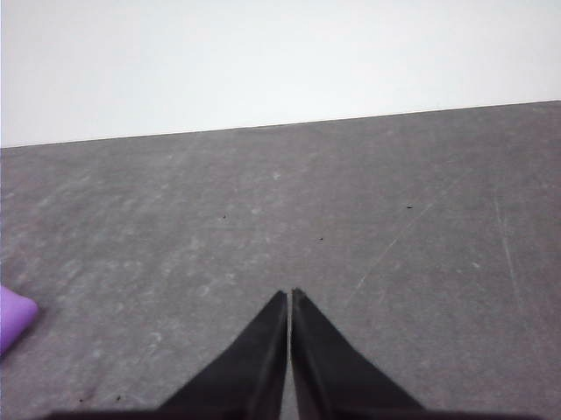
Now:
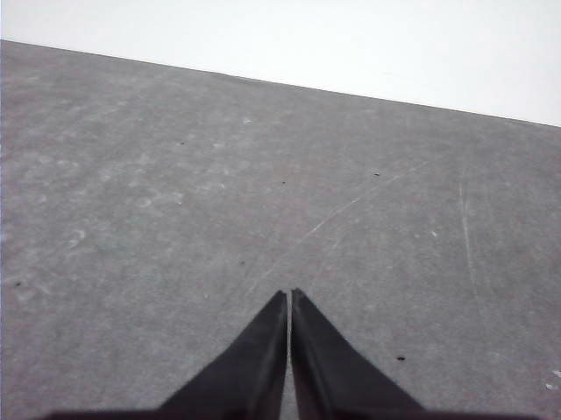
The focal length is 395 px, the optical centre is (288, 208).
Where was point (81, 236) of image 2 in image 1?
[159, 339]
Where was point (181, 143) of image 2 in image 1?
[223, 217]
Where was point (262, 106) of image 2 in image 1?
[288, 154]
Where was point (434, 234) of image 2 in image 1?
[476, 265]
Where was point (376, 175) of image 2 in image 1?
[409, 208]
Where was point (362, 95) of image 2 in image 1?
[381, 115]
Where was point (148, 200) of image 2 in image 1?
[206, 288]
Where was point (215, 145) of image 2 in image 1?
[253, 212]
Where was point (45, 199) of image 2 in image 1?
[121, 306]
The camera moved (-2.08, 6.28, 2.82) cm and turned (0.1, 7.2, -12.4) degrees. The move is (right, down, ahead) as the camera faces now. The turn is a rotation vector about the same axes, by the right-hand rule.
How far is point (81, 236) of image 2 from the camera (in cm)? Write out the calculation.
In image 1: (159, 339)
Lens distortion: small
Without the rotation = (159, 339) rotated by (-0.1, -7.2, 12.4) degrees = (74, 309)
Parallax in y = 309 − 236 = 73 px
Pixels from centre = 309 − 208 = 101 px
Depth = (focal length × move down − pixels from centre × move ahead) / parallax = (395 × 6.28 − 101 × 2.82) / 73 = (2480.6 − 284.82) / 73 = 2195.78 / 73 = 30.1 cm
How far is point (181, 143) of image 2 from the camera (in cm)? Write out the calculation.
In image 1: (223, 217)
Lens distortion: small
Without the rotation = (223, 217) rotated by (-0.1, -7.2, 12.4) degrees = (171, 198)
Parallax in y = 198 − 143 = 55 px
Pixels from centre = 198 − 208 = -10 px
Depth = (focal length × move down − pixels from centre × move ahead) / parallax = (395 × 6.28 − (-10) × 2.82) / 55 = (2480.6 − (-28.2)) / 55 = 2508.8 / 55 = 45.6 cm
